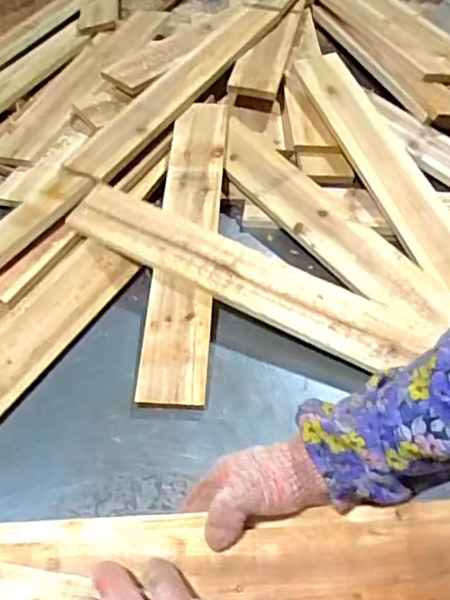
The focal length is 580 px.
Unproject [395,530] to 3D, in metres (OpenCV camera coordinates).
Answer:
(0.136, 0.183, 0.468)

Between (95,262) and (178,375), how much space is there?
0.208 metres

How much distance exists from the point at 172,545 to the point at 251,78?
748 mm

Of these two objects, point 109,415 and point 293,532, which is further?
point 109,415

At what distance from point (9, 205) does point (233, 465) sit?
59.4 centimetres

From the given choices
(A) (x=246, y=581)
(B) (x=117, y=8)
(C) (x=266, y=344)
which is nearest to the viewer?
(A) (x=246, y=581)

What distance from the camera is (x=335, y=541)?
46.5 cm

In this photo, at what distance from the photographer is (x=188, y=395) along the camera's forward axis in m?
0.656

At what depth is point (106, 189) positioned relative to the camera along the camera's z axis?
81.6cm

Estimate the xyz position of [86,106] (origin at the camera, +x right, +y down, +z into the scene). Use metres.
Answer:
(-0.232, -0.324, 0.976)

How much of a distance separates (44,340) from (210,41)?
60.7 cm

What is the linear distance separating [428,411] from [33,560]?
0.322 metres

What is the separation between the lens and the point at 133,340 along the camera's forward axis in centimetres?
74.7

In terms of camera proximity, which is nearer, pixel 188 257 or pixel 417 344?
pixel 417 344

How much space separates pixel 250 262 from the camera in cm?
73.7

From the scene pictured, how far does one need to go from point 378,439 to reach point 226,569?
0.512ft

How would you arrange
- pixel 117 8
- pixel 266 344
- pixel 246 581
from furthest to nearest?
pixel 117 8 > pixel 266 344 > pixel 246 581

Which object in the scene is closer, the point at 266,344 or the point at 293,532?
the point at 293,532

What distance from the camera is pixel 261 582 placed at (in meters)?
0.453

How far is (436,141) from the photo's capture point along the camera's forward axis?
897 millimetres

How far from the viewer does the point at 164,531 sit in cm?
47.0

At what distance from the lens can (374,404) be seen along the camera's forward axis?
0.463 m

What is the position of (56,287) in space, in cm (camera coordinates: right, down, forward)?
(-21.5, -1.6, 74.0)
